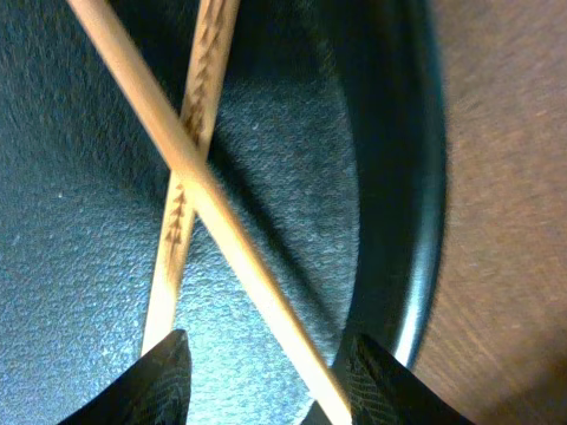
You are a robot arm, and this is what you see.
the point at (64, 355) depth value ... 12 centimetres
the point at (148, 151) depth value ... 9 centimetres
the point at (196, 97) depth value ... 9 centimetres
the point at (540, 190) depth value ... 13 centimetres
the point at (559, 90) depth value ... 12 centimetres
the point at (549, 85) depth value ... 11 centimetres
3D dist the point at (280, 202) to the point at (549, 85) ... 9 centimetres
